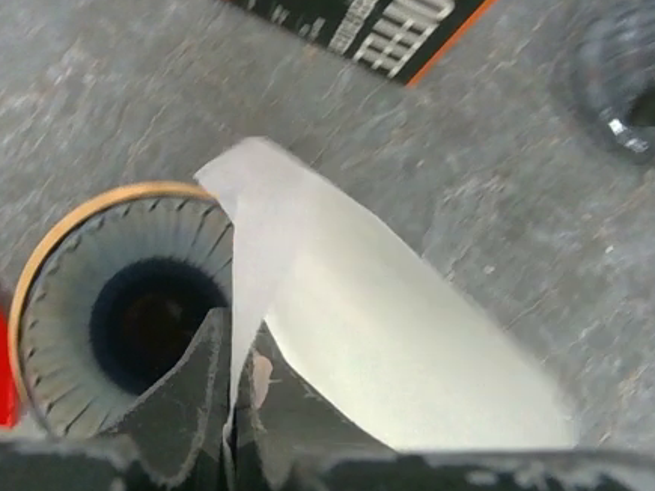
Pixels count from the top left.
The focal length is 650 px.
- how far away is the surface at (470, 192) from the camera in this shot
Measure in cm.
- 40.4 cm
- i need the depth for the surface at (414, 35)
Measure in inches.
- 13.5 in
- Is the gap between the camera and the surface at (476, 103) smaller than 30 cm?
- no
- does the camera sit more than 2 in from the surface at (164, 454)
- yes
